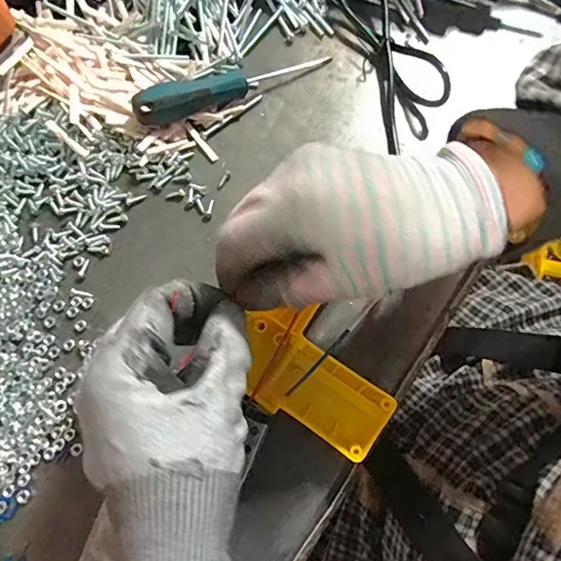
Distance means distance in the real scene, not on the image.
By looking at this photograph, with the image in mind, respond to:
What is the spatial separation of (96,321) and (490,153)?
0.830 ft

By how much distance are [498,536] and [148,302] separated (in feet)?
0.839

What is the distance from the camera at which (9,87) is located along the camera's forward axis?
1.147ft

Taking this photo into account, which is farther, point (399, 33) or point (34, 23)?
point (399, 33)

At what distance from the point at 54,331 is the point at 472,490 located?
11.63 inches

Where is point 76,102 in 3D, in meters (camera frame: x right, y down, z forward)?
(-0.145, -0.126, 0.343)

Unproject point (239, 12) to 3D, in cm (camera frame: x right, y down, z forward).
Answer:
(-3.3, -21.2, 38.3)

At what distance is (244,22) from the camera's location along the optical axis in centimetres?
38.3

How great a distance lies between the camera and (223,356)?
213mm

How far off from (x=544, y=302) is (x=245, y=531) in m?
0.371

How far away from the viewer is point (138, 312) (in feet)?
0.707

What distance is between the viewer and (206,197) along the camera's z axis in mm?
345

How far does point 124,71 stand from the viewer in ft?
1.178

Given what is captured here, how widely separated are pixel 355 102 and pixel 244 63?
9.3 cm

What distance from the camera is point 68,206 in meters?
0.341

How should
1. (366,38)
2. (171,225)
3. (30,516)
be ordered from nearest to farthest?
(30,516), (171,225), (366,38)

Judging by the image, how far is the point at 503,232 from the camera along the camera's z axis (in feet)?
0.682

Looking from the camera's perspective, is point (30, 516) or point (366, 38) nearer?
point (30, 516)

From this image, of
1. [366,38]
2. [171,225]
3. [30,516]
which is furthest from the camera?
[366,38]

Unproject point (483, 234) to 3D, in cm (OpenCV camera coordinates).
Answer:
(8.8, -2.0, 20.9)

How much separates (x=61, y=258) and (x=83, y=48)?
0.518 feet

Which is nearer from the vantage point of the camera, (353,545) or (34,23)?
(34,23)

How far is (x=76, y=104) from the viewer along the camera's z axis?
0.343 metres
